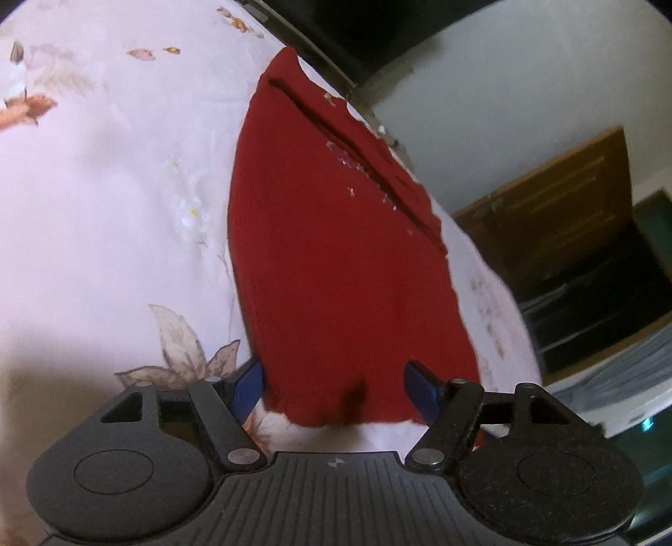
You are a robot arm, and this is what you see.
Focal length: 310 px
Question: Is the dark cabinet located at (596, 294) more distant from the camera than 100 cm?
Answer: Yep.

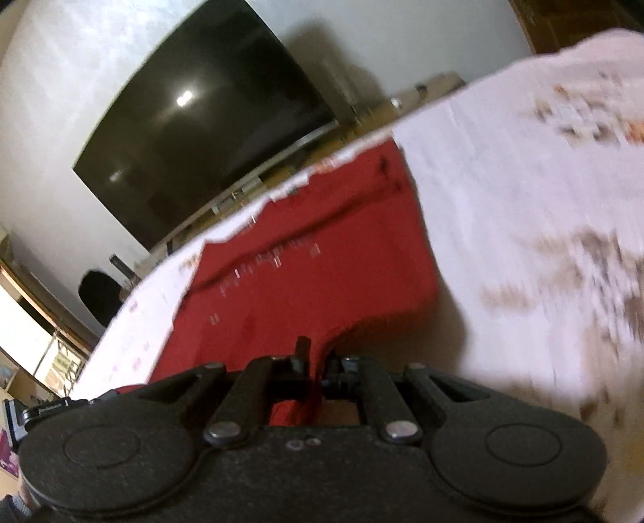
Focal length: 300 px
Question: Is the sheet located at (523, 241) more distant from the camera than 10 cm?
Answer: Yep.

